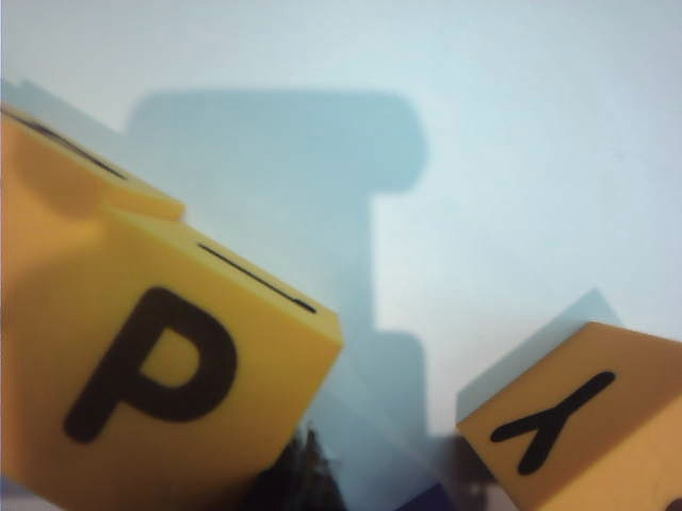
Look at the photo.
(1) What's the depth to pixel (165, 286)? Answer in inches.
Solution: 3.6
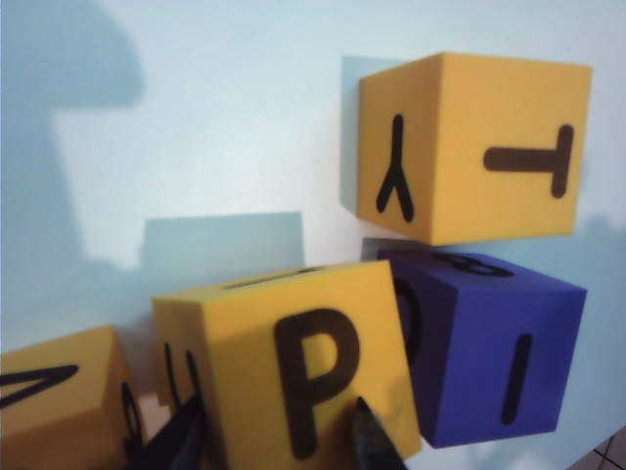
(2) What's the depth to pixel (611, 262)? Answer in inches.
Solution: 8.6
